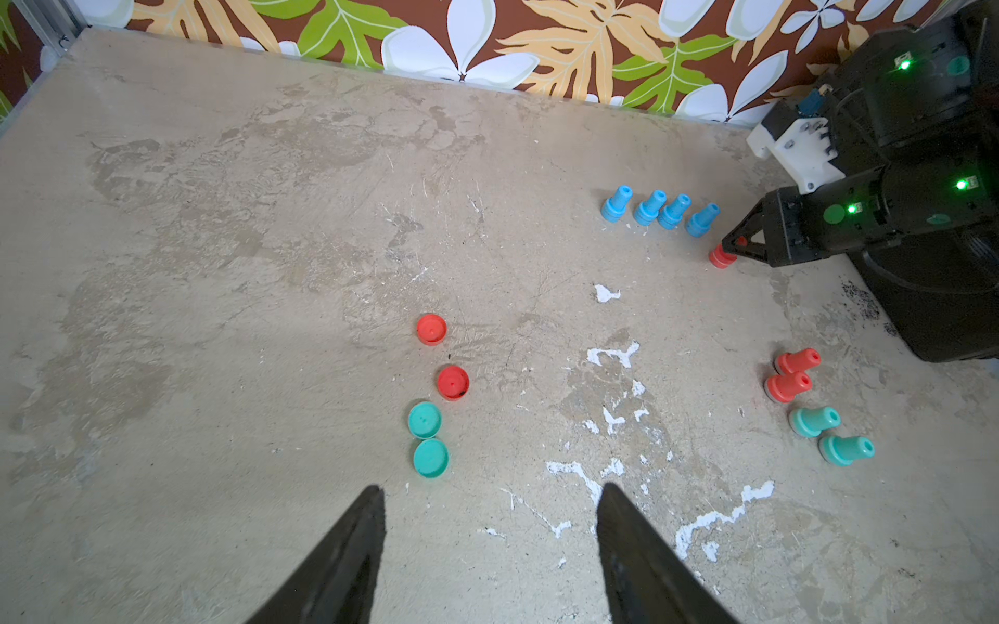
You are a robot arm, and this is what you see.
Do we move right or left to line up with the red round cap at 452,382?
Left
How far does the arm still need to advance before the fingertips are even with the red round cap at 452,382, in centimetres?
17.3 cm
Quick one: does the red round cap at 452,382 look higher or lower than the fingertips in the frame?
Higher
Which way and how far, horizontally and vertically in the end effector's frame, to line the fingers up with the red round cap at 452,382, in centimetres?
Left by 3.5 cm, then down by 9.8 cm
